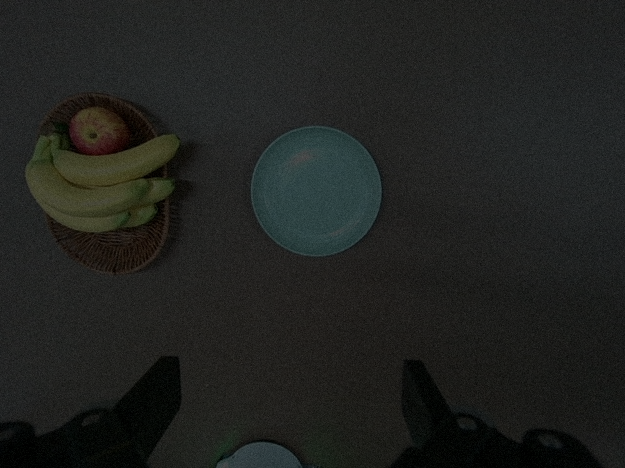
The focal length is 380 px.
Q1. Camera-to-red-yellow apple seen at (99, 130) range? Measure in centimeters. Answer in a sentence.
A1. The red-yellow apple seen at (99, 130) sits about 52.2 cm away.

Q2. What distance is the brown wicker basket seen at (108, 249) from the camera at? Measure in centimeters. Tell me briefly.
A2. Around 62.5 cm.

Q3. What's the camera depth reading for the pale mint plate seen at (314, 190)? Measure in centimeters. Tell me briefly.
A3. Looks like 59.4 cm.

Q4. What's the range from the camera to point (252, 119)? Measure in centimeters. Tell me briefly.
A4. Roughly 57.7 cm.

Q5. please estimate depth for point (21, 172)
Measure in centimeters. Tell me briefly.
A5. 61.3 cm from the camera.

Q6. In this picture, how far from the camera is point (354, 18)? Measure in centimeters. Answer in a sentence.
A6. I'd estimate 53.8 cm.

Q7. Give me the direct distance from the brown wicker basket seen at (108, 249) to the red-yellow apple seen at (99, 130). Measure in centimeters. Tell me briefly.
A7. Around 20.2 cm, point to point.

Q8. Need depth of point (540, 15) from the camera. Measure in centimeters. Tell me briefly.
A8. Close to 52.8 cm.

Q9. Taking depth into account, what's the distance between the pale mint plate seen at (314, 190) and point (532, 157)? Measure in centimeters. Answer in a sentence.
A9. My estimate is 33.6 cm.

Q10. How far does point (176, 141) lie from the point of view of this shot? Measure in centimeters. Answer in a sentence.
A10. I'd estimate 54.0 cm.

